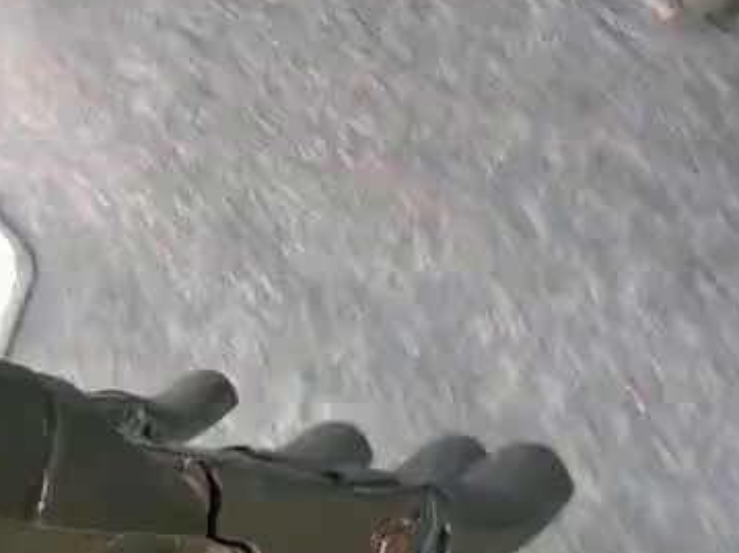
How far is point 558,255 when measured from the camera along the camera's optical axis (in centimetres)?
73.5

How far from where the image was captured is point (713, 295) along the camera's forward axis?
646 mm

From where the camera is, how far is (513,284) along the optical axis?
76.1cm

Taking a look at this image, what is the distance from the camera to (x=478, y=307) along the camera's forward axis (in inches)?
30.81

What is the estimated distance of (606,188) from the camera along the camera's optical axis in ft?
2.335

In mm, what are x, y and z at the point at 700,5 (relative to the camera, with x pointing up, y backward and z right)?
(206, -665, 250)

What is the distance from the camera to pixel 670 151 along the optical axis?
2.222 feet

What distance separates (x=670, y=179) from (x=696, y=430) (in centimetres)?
18.4

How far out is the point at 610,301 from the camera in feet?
2.295

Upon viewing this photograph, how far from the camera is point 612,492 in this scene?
0.686 m

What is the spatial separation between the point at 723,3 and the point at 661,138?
4.27 inches

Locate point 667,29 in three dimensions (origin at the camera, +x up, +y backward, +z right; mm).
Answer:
(193, -687, 231)

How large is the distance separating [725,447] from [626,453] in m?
0.074

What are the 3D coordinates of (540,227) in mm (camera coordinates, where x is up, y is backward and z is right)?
(43, -749, 142)

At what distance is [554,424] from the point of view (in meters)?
0.723

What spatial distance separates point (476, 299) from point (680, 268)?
0.603ft
